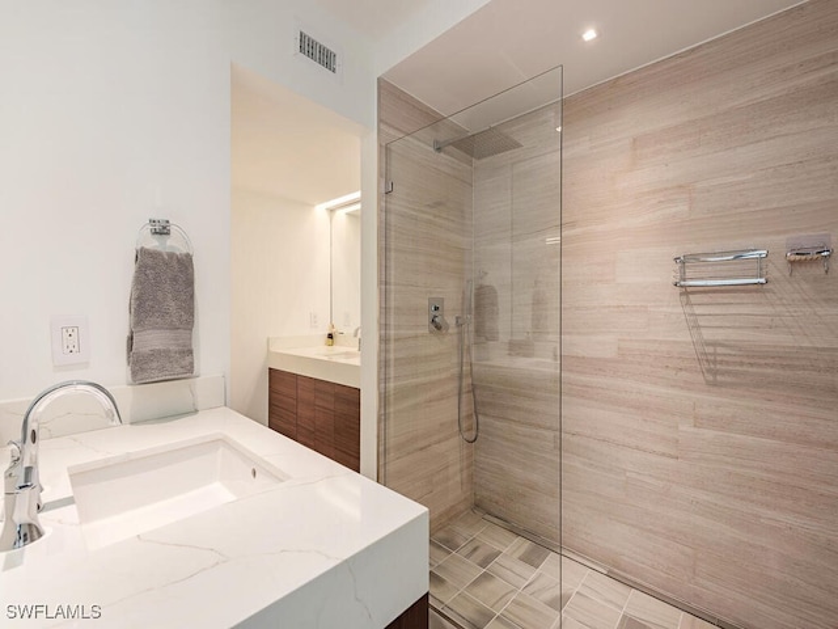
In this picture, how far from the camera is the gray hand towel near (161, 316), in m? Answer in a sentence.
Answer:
Seen from the camera, the gray hand towel near (161, 316) lies at a depth of 1.261 m.
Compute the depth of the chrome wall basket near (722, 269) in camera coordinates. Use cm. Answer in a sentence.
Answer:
In camera coordinates, the chrome wall basket near (722, 269) has a depth of 153.6 cm.
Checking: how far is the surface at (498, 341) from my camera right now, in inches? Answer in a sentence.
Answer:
In this image, the depth of the surface at (498, 341) is roughly 71.5 in.
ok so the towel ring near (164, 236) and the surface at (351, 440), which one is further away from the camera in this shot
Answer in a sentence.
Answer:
Seen from the camera, of the towel ring near (164, 236) and the surface at (351, 440) the further one is the surface at (351, 440).
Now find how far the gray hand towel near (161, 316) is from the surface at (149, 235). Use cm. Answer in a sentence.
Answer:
The surface at (149, 235) and the gray hand towel near (161, 316) are 22.0 cm apart.
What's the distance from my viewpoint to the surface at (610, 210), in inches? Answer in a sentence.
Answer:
The camera sees the surface at (610, 210) at a depth of 70.1 in.
